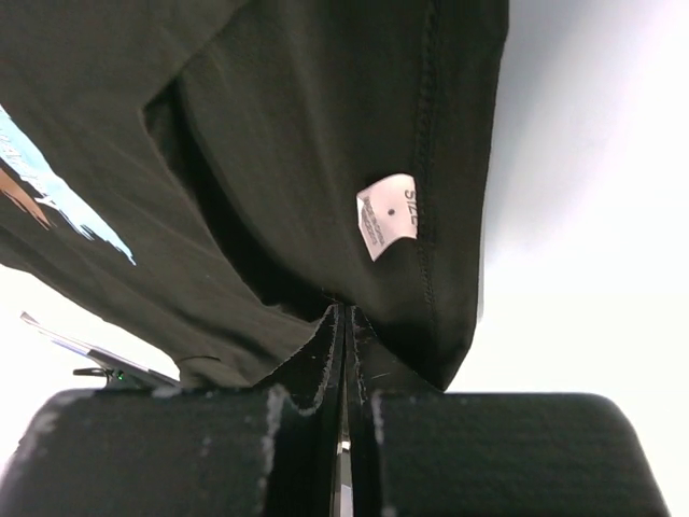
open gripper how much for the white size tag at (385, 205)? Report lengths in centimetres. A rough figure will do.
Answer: 2 centimetres
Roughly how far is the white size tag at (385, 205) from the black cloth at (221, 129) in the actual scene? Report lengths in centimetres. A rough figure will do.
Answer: 6 centimetres
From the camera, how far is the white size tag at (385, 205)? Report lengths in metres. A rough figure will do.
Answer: 0.13 metres
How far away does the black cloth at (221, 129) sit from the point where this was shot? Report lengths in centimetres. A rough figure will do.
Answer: 15 centimetres
